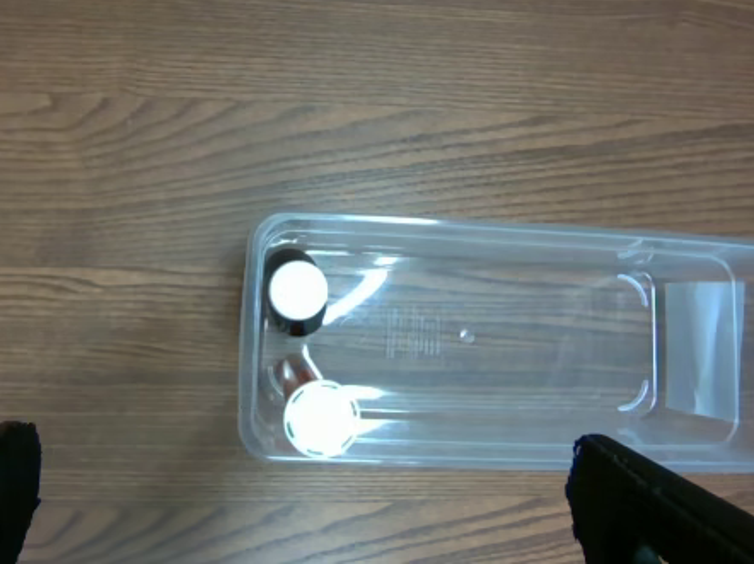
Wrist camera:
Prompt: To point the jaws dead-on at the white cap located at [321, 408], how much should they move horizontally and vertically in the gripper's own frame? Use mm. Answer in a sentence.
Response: You'd move 8 millimeters right and 94 millimeters down.

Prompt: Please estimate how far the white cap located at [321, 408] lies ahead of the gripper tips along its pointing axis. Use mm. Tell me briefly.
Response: Still 120 millimeters.

